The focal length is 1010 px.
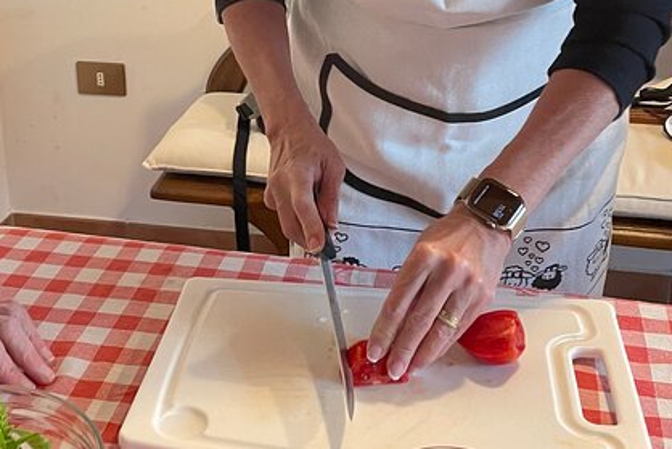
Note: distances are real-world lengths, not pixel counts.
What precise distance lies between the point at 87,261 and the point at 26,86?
1.55m

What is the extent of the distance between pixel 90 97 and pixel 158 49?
226 millimetres

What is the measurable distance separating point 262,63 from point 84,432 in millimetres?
511

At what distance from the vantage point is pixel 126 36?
2415mm

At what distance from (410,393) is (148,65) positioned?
175 centimetres

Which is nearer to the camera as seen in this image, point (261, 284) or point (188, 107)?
point (261, 284)

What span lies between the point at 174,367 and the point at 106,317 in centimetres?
13

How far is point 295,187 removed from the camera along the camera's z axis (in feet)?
3.30

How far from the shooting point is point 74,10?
2.40m

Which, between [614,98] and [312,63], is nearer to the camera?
[614,98]

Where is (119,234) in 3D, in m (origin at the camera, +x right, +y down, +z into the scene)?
(-0.57, 0.03, 2.64)

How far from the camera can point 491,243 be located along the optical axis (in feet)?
2.88

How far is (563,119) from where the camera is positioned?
941mm

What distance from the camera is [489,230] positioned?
2.89 ft

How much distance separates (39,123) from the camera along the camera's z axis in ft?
8.28

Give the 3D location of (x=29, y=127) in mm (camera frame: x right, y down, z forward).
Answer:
(-781, -246, 2535)

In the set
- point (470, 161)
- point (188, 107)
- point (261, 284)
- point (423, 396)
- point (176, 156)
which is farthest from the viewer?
point (188, 107)

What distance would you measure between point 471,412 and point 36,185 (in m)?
2.01

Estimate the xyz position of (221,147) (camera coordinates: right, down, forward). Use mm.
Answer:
(-235, -158, 2058)

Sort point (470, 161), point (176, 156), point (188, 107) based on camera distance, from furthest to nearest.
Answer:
point (188, 107)
point (176, 156)
point (470, 161)

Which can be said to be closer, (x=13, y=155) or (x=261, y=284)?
(x=261, y=284)

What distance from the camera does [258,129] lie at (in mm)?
2065

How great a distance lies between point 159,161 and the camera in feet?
6.78
